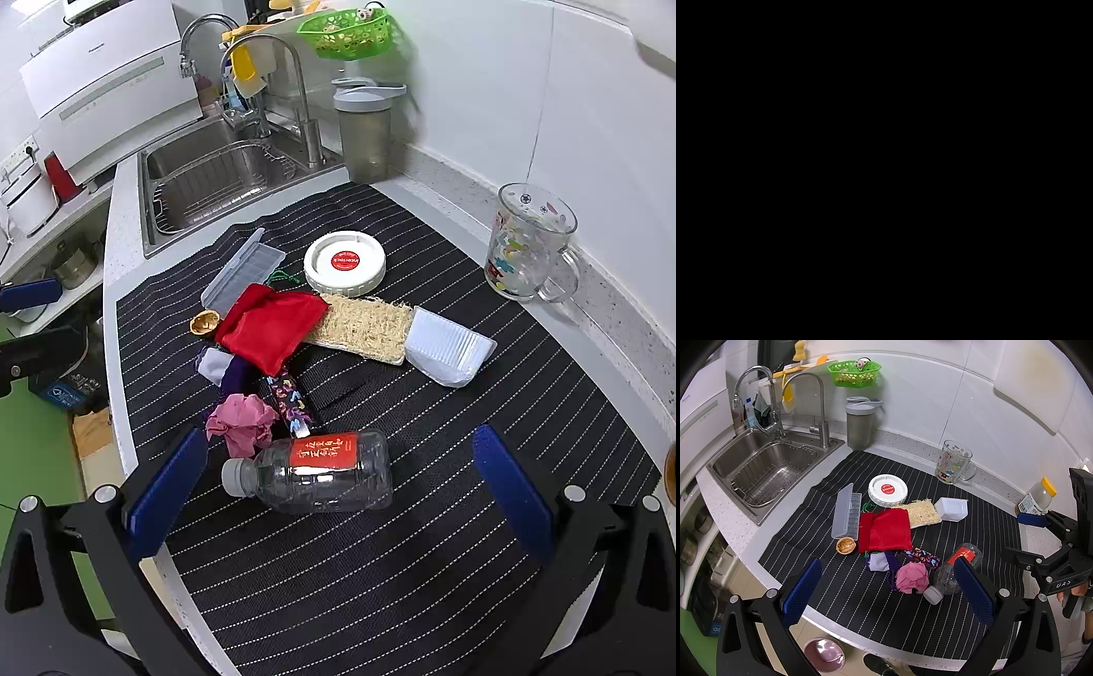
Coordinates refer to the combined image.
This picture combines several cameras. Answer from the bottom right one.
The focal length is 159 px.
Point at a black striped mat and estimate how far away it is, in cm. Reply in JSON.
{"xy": [840, 588], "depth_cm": 24.6}
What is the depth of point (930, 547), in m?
0.32
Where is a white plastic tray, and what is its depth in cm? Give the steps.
Pixel: (952, 509)
Edge pixels: (949, 521), (951, 498)
Span in pixels = sqrt((951 - 949)**2 + (521 - 498)**2) = 23 px
True span ~ 5.2 cm
Depth = focal length * true span / span in pixels = 159 * 5.2 / 23 = 35.9 cm
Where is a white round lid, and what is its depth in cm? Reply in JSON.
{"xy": [887, 491], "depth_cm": 38.0}
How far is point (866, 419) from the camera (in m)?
0.40
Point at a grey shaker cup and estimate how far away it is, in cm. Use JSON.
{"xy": [858, 422], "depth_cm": 40.2}
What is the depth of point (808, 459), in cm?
48.9
